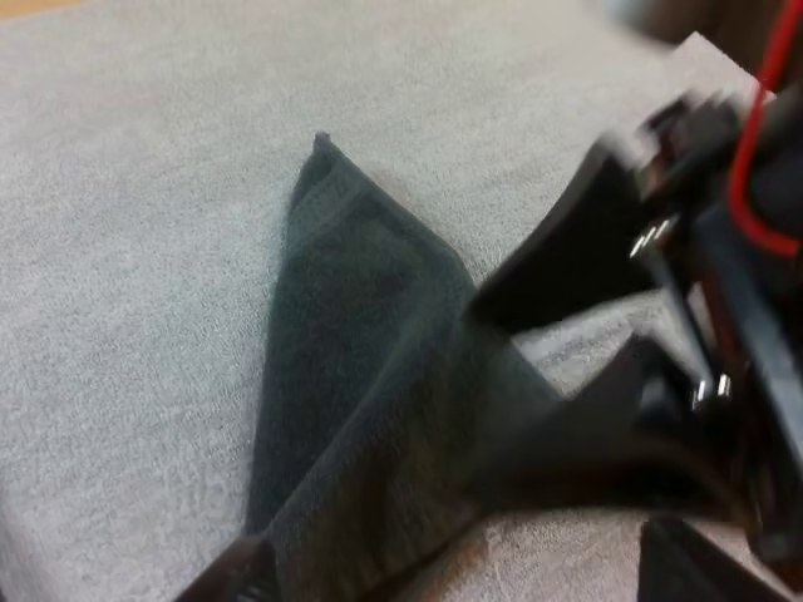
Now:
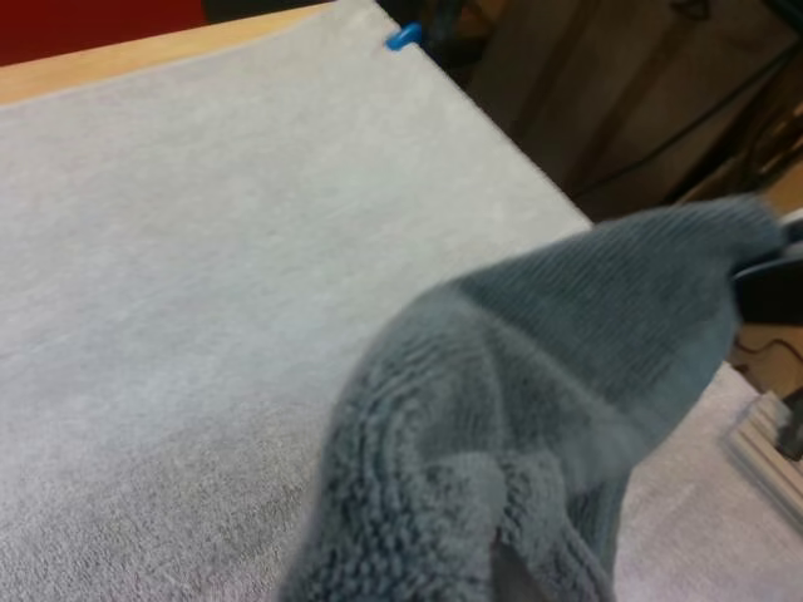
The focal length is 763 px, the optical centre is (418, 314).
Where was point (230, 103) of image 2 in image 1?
out of view
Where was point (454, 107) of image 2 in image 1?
out of view
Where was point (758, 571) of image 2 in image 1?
out of view
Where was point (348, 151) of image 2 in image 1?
out of view
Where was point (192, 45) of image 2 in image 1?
out of view
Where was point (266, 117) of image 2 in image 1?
out of view
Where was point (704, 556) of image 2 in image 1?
out of view
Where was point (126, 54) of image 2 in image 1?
out of view
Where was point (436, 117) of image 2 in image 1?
out of view
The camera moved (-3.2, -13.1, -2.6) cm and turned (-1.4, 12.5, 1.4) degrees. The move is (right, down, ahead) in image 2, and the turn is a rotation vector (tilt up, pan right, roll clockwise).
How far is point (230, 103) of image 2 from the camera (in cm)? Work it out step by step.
Same point in image 1: out of view, so can't triangulate
Depth ≈ 53.1 cm
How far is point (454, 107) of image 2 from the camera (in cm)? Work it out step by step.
Same point in image 1: out of view, so can't triangulate
Depth ≈ 61.8 cm
